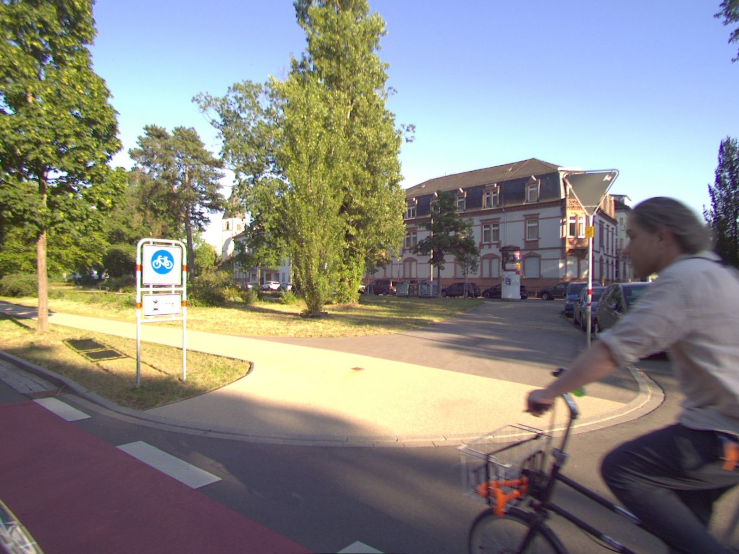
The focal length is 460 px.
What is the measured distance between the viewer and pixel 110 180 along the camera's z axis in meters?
12.4

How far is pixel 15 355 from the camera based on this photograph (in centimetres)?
912

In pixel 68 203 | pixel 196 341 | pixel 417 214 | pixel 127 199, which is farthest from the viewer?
pixel 417 214

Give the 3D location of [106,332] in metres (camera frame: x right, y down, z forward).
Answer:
(-7.49, 1.53, 12.91)

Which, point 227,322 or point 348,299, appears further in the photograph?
point 348,299

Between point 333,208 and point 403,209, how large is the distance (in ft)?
24.2

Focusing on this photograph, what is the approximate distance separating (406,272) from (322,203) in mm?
44180

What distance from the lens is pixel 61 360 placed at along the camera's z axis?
8519 mm

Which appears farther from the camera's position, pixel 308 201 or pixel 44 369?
pixel 308 201

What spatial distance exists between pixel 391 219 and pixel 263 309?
26.6ft

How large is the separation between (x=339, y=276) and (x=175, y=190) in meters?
54.6

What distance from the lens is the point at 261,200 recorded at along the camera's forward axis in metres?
41.0

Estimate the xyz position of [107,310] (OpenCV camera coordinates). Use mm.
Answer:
(-12510, 1566, 21657)

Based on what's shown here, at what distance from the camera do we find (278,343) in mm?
10371

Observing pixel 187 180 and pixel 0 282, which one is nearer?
pixel 0 282

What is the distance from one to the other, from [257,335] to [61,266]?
3662 centimetres

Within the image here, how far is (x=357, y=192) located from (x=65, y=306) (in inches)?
680

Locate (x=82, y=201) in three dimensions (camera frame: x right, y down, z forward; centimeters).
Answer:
(-747, -191, 1176)

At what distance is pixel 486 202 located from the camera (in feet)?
170

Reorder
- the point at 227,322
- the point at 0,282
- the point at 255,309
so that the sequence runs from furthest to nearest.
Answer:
the point at 0,282 → the point at 255,309 → the point at 227,322

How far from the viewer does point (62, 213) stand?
448 inches

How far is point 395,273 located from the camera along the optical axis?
200 ft

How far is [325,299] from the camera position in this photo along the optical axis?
16.1 meters
